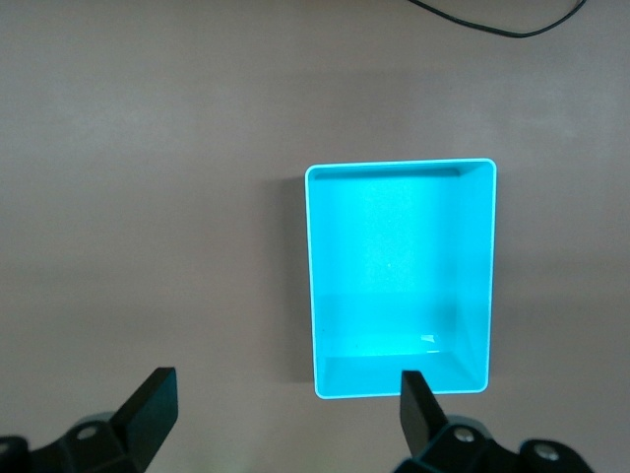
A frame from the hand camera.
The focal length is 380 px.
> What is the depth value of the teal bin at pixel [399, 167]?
50.2 centimetres
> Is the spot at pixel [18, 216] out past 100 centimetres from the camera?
no
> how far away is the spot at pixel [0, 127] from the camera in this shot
56.2 centimetres
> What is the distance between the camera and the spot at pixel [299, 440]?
65.5 centimetres
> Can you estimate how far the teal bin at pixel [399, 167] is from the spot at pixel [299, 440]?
48.9 centimetres
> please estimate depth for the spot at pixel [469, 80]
54.9 centimetres
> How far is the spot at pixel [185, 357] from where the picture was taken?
62.7 centimetres
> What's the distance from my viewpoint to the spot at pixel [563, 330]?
61.6 centimetres
